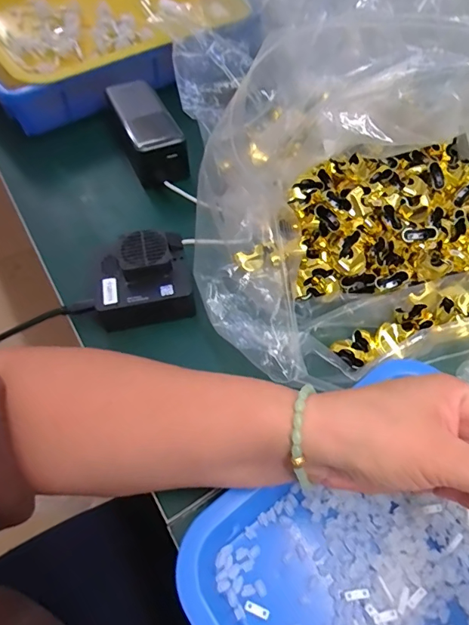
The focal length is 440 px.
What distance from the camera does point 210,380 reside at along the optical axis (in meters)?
0.271

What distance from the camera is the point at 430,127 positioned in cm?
36.0

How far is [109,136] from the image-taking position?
0.519 metres

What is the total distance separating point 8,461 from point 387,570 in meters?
0.231

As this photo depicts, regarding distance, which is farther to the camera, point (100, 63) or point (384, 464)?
point (100, 63)

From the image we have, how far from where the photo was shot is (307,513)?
292 millimetres

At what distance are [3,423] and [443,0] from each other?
427mm

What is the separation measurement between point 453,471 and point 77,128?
53.0 centimetres

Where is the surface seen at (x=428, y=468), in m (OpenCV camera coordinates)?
(0.096, 0.077, 0.216)

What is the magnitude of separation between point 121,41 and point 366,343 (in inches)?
18.53

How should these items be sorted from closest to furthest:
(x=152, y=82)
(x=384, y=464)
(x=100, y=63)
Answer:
(x=384, y=464) < (x=100, y=63) < (x=152, y=82)

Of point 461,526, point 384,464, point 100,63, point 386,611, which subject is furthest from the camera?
point 100,63

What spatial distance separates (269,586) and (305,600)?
2.2 cm

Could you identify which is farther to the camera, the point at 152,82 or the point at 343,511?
the point at 152,82

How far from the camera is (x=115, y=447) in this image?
0.854 ft

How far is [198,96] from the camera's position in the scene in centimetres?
47.8

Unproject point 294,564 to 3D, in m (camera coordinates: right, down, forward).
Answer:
(0.038, 0.155, 0.277)

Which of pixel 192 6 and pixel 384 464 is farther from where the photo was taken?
pixel 192 6

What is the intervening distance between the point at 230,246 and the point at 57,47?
369mm

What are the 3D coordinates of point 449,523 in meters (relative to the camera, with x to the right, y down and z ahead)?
(0.140, 0.136, 0.283)

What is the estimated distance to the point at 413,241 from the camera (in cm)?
36.9

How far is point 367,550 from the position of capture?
27.7 centimetres

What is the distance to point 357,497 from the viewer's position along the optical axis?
0.293 metres
